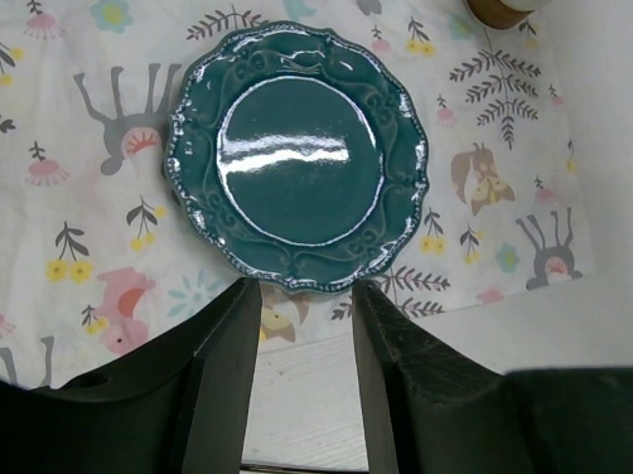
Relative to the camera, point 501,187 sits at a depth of 17.7 in.
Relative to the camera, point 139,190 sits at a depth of 13.3 in.
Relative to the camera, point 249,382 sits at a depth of 5.1 in.
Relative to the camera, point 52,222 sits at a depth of 12.5 in.
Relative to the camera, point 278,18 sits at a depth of 15.3 in.
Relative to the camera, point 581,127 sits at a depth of 19.5 in.
